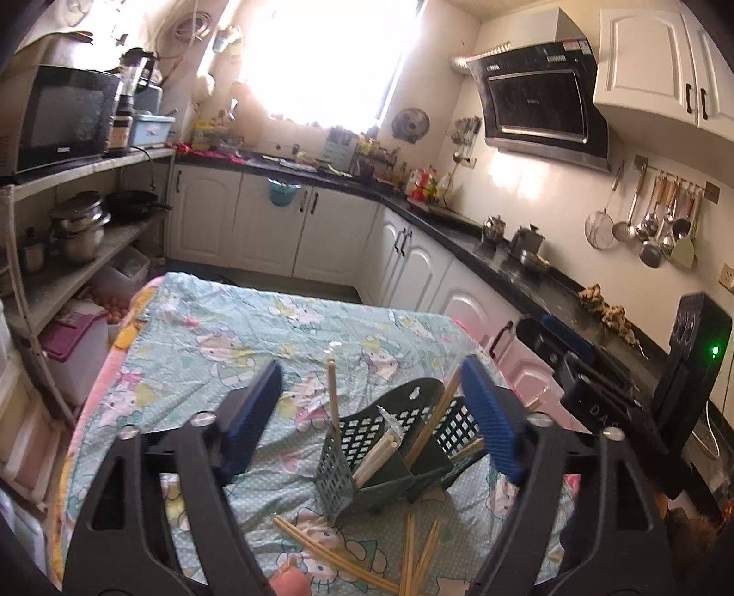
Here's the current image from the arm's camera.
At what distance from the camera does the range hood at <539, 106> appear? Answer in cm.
94.8 cm
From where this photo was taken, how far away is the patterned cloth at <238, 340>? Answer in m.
0.447 m
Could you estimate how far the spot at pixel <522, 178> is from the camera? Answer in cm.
129.5 cm
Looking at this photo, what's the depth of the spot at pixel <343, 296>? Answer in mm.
1778 mm
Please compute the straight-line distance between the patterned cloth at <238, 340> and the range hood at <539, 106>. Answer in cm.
152.4 cm
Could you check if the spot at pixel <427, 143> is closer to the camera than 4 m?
yes
